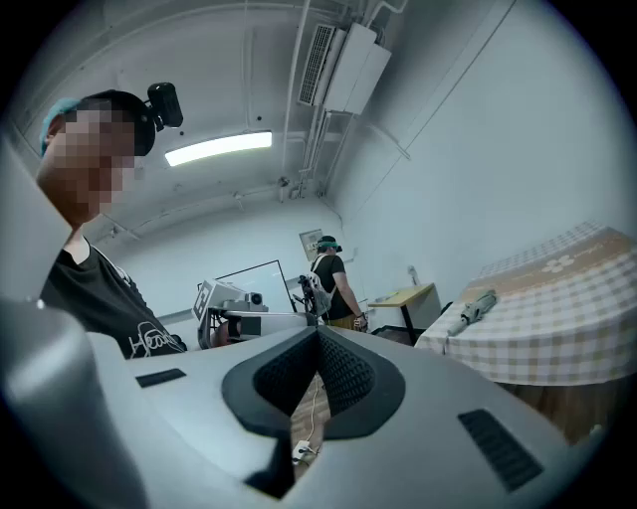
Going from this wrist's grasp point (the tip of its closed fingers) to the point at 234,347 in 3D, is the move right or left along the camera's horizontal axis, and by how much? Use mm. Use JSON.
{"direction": "left", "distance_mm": 41}

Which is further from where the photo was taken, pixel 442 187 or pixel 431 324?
pixel 431 324

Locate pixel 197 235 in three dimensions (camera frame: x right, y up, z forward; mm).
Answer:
(-2211, 311, 2325)

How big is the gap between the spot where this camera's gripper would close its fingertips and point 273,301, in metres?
1.975

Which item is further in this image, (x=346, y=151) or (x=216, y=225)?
(x=216, y=225)

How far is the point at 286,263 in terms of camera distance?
8.311ft

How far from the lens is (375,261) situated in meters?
2.359

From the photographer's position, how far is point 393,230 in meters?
1.856

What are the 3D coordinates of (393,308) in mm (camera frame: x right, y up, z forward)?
(1212, -911, 2180)

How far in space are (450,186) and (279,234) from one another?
99.45 inches

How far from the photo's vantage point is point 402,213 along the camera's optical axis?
1.653 m

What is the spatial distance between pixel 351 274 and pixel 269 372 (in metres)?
2.752

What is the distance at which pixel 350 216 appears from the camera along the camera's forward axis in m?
2.648

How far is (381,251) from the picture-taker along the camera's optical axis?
2163 millimetres

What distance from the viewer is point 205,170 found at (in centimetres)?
187.0

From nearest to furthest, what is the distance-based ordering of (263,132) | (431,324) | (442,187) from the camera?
(442,187) < (263,132) < (431,324)

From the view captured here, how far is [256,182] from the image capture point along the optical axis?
2475mm

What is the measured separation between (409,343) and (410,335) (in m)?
0.270

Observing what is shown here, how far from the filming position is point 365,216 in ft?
7.525

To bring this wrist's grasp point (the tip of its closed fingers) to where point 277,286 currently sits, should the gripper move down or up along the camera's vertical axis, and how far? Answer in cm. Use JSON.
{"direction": "down", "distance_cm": 41.4}

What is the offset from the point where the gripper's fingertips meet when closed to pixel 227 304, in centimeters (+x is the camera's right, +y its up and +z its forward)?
(-12.3, -2.3, 8.4)

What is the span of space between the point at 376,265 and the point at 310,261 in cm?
113.5

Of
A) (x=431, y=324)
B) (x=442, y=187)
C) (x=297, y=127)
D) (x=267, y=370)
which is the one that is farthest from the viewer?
(x=297, y=127)

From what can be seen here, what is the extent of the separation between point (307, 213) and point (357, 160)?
1.357 m

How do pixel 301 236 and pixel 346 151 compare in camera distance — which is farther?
pixel 301 236

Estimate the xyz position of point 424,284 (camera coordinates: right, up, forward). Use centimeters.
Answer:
(127.7, -39.5, 156.4)

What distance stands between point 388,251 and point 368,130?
169.9 centimetres
